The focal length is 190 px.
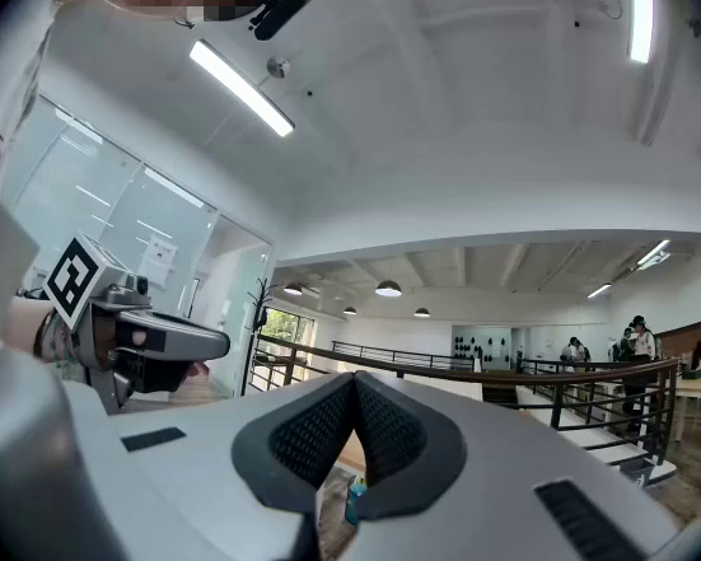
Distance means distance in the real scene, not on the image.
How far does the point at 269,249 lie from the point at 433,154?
8.869ft

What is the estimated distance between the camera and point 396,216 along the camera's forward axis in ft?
6.834

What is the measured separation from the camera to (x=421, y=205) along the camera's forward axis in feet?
6.408

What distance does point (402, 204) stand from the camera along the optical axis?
6.884 ft

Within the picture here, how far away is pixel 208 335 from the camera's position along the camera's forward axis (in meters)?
0.157

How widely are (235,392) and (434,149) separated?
417.8 cm

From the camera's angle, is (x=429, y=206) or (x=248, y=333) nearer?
(x=429, y=206)

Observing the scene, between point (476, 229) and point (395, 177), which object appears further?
point (395, 177)

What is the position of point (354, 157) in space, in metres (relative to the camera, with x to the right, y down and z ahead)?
(0.048, -1.946, 2.735)

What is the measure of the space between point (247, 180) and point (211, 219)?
89.8 cm

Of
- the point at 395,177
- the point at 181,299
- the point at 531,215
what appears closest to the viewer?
the point at 531,215

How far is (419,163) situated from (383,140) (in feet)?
2.231

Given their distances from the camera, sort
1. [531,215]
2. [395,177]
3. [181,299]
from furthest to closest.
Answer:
1. [395,177]
2. [181,299]
3. [531,215]

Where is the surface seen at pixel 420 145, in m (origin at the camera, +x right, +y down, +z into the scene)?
(0.952, -1.871, 2.250)

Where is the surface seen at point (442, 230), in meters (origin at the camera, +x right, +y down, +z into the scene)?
(0.880, -0.481, 1.714)

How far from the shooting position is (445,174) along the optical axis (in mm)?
1913

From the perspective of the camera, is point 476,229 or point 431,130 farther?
point 431,130

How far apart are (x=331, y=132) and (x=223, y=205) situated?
1.827m

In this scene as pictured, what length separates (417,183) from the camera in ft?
6.844

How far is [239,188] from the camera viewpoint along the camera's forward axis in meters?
2.502

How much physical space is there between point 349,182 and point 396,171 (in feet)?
2.553

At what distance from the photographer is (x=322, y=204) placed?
297.4 centimetres

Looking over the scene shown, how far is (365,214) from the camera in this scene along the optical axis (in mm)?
2362
